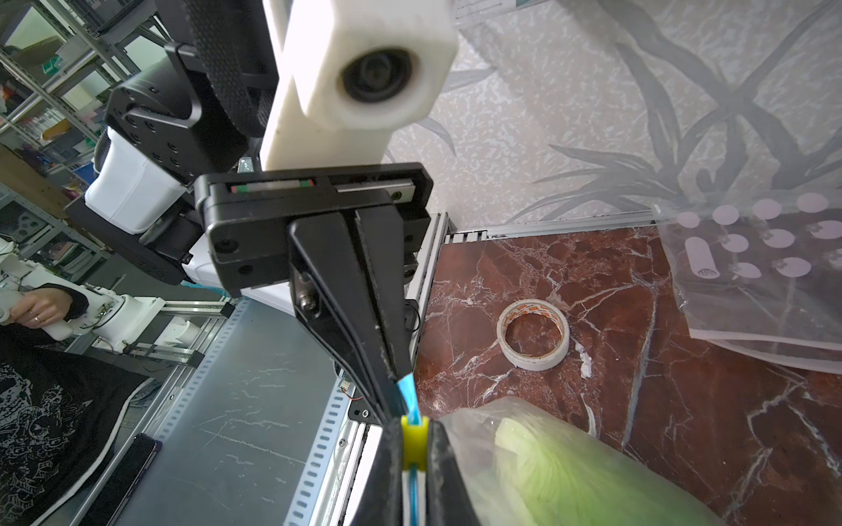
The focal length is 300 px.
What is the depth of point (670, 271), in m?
0.409
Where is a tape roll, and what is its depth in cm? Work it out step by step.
Location: (522, 307)
Endpoints: (533, 299), (533, 370)
Size in pixels = 370 - 299 = 71 px
Actual size ~ 9.7 cm
Depth = focal length * actual size / size in pixels = 300 * 9.7 / 71 = 41.0 cm
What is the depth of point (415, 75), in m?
0.083
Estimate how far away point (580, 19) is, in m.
0.374
